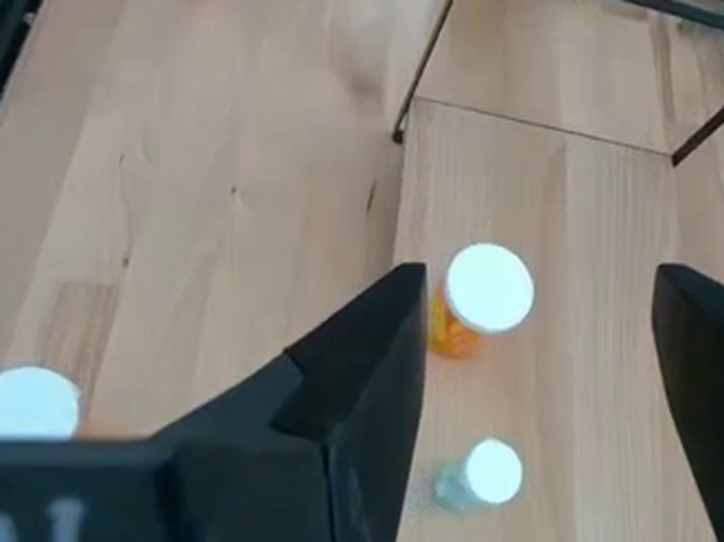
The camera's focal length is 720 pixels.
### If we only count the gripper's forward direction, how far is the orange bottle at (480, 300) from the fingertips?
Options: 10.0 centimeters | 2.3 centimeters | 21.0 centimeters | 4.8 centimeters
21.0 centimeters

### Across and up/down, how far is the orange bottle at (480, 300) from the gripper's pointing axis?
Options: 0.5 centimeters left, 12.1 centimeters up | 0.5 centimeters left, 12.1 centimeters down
0.5 centimeters left, 12.1 centimeters down

